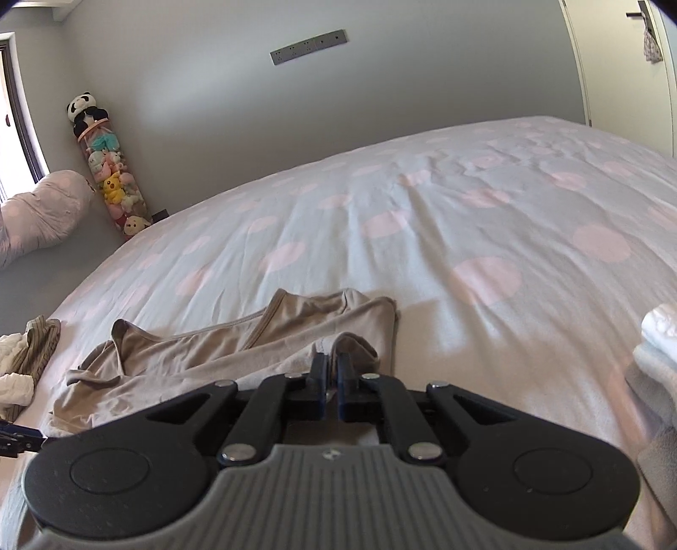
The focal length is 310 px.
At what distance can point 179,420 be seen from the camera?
0.071 metres

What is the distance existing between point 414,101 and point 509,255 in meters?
1.629

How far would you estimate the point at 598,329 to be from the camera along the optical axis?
0.177m

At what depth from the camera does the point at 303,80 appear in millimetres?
1506

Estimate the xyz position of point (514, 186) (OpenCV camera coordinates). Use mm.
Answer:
(273, -147, 405)

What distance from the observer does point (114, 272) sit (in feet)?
2.438

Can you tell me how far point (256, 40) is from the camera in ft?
4.496

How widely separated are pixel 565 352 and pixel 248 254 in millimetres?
447

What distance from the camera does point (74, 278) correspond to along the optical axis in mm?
1423

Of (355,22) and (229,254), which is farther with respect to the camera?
(355,22)

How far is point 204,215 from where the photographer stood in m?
0.838

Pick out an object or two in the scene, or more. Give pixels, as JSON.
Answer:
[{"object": "pillow", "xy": [38, 211]}]

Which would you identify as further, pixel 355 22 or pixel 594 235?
pixel 355 22

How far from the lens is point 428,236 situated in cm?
36.4

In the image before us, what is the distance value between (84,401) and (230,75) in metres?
1.837

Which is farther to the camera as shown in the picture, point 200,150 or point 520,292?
point 200,150

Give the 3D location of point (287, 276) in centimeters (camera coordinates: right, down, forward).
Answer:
(-5.5, -1.0, 39.0)

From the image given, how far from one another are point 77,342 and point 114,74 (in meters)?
2.025
